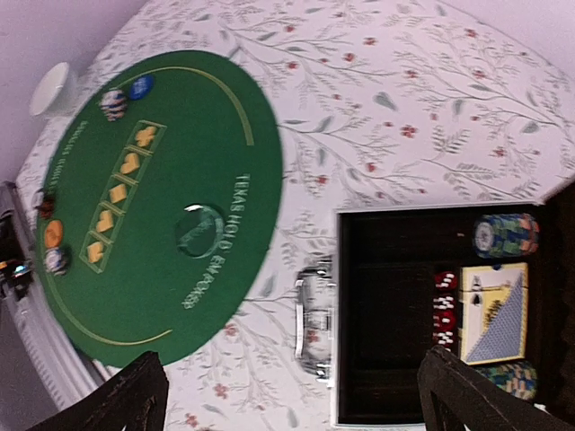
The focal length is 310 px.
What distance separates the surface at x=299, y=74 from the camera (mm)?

About 358 mm.

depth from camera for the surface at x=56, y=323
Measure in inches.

About 14.7 in.

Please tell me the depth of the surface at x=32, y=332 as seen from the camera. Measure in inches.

About 15.2 in.

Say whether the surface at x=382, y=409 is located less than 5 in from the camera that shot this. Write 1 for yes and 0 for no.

0

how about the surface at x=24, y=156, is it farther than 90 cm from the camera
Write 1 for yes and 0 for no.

0

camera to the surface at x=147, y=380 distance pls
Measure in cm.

About 8.3 cm.

